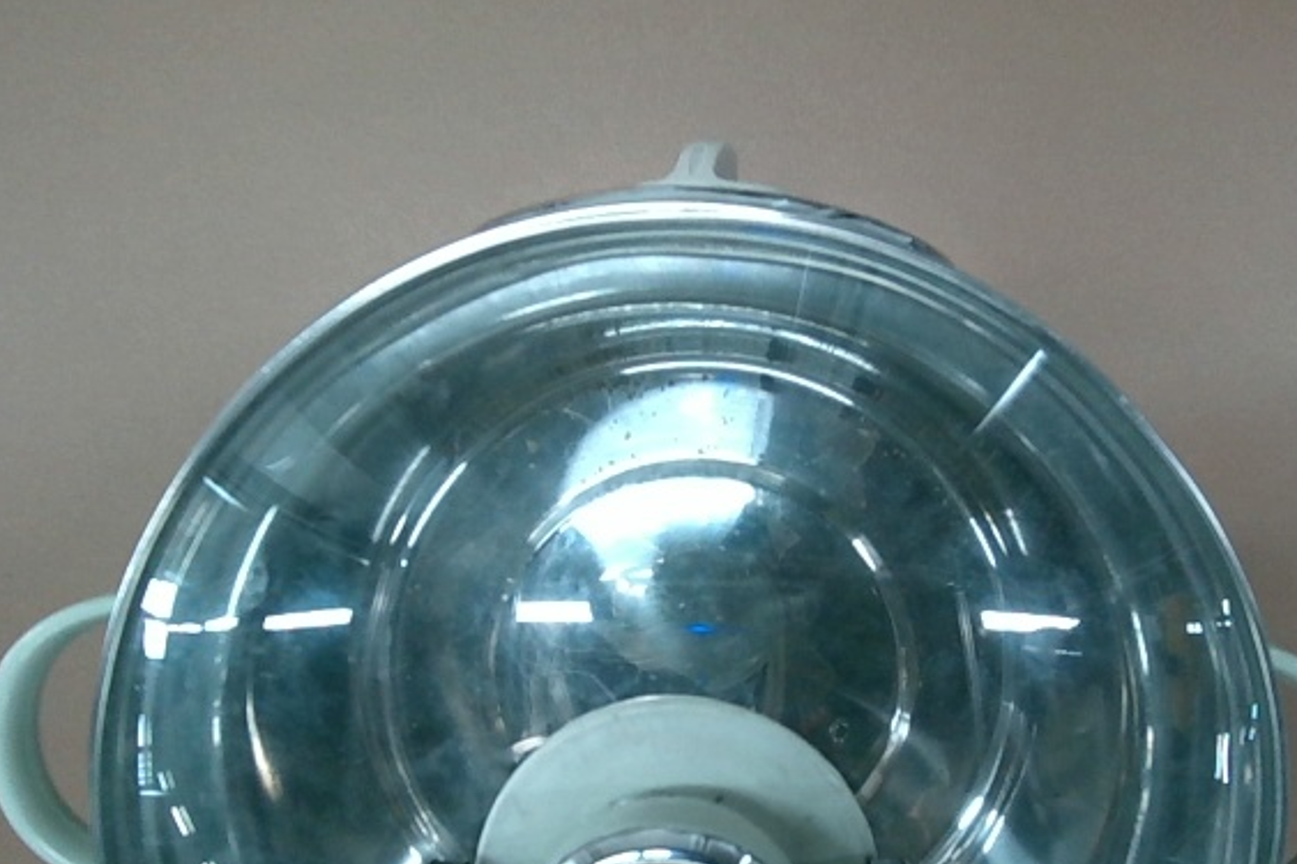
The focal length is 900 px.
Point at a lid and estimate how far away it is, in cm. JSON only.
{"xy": [657, 438], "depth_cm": 20.3}
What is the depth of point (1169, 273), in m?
0.298
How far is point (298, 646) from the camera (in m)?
0.201
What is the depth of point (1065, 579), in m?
0.191
